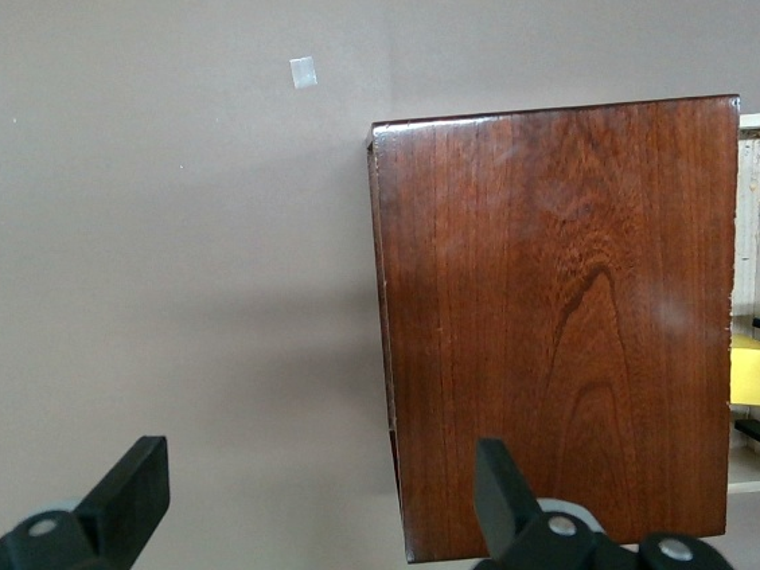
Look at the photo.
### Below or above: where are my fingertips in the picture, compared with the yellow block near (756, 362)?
Below

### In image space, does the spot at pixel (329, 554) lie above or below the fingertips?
Below

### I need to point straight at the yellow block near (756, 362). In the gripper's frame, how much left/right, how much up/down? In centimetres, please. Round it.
Right by 34 cm / down by 5 cm

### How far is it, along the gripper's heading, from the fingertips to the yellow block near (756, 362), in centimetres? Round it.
Approx. 26 cm

